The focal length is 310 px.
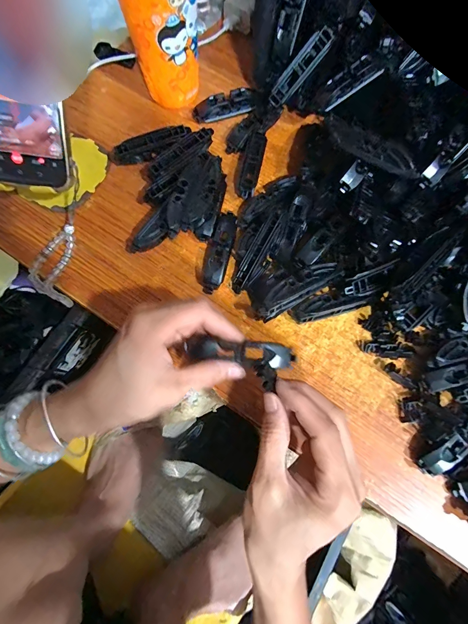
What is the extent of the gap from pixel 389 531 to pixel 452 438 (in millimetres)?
454

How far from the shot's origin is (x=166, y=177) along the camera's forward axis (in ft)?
1.019

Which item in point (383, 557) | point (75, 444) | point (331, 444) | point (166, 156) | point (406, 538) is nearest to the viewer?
point (331, 444)

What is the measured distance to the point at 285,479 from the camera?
189 mm

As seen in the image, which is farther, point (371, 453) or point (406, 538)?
point (406, 538)

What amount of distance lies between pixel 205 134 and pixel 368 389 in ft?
0.978

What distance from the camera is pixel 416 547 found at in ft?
2.289

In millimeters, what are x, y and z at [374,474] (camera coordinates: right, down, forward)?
(115, 133, 256)

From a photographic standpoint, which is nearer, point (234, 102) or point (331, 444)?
point (331, 444)

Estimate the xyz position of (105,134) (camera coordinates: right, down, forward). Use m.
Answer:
(-0.144, -0.198, 0.351)

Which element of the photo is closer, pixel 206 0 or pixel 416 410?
pixel 416 410

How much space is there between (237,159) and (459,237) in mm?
225

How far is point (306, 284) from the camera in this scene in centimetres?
26.3

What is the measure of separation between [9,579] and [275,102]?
1.452 ft

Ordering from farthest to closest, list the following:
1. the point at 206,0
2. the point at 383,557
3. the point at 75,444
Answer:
the point at 383,557, the point at 75,444, the point at 206,0

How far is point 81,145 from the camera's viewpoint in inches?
12.97

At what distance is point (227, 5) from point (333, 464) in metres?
0.501

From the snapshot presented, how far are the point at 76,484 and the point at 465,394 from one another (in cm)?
48.9

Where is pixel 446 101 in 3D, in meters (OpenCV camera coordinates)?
(0.191, -0.189, 0.281)

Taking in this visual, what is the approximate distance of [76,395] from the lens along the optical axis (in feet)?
0.686

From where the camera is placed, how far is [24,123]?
0.811ft

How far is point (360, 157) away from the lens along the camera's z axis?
274 millimetres

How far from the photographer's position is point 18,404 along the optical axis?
231 millimetres
